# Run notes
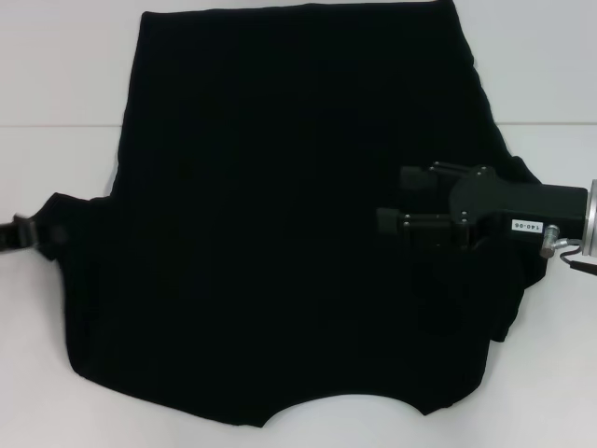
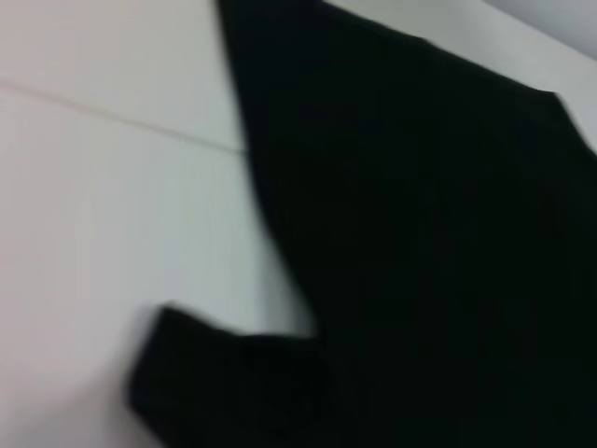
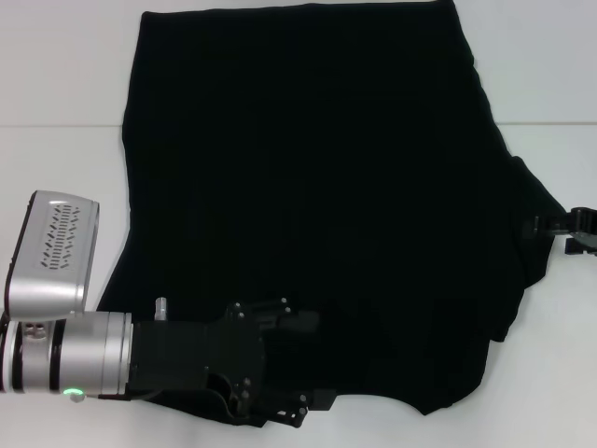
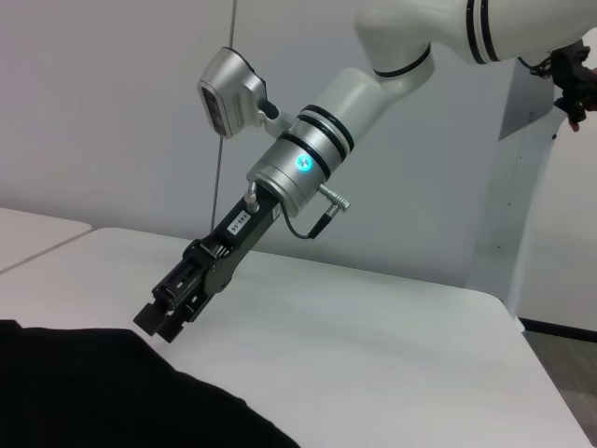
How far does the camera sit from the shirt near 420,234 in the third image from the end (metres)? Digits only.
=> 0.399
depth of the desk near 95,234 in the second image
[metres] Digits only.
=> 0.279
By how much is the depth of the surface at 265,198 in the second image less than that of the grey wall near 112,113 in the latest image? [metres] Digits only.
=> 0.481
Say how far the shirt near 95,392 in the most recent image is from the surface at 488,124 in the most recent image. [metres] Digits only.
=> 0.613
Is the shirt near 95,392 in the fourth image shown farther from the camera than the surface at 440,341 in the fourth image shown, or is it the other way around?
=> surface at 440,341 in the fourth image shown
